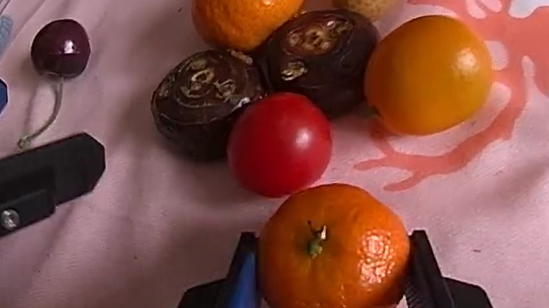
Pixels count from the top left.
Input: If the photo were cut along a vertical line running between the yellow-orange citrus and the red tomato at (278, 143), which piece would hold the yellow-orange citrus, the right or left one?
Output: right
Input: In a nearest-first ordering of the small mandarin at (336, 262) and the cherry at (61, 49) by distance from the camera, would placing the cherry at (61, 49) first be wrong or correct?
Output: wrong
Input: With left and right reversed by mistake, which of the cherry at (61, 49) or the yellow-orange citrus would be picked as 'the one on the left'?
Output: the yellow-orange citrus
Input: To bring the camera into contact with one of the small mandarin at (336, 262) or the cherry at (61, 49), which needs more travel?
Output: the cherry
Input: Dragging the cherry at (61, 49) to the right in the image: away from the centre or toward the centre?
Output: toward the centre
Input: Cropping away the upper part of the picture bit by bit, which of the yellow-orange citrus or the small mandarin at (336, 262) is the last to remain?
Output: the small mandarin
